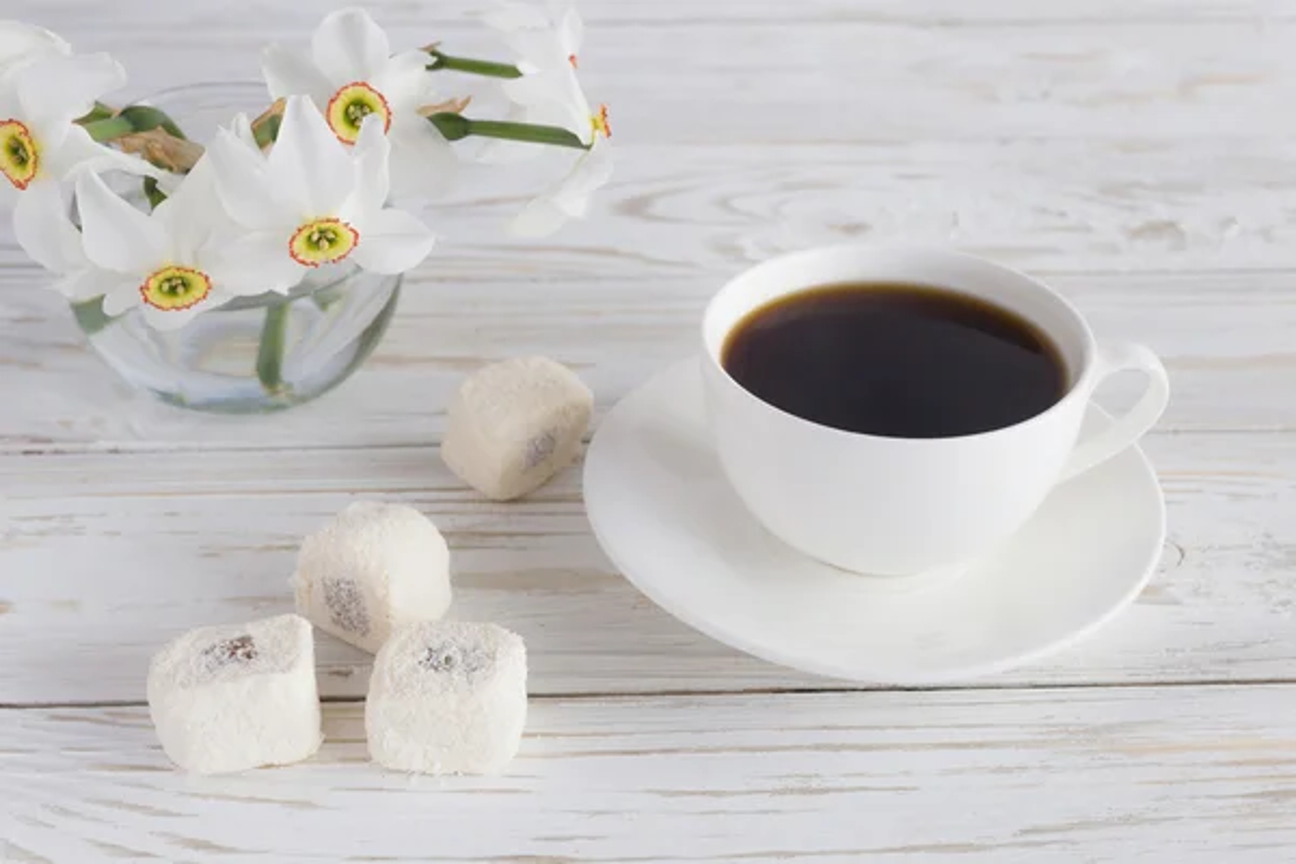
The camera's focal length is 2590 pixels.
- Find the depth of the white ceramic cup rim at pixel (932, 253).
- 68.0 cm
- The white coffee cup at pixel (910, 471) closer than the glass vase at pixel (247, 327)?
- Yes
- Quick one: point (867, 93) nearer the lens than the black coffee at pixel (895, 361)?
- No
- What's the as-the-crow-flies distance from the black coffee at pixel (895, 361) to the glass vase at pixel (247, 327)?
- 19.3 cm
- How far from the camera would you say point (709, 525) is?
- 66.4 cm
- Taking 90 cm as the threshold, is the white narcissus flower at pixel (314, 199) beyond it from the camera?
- No
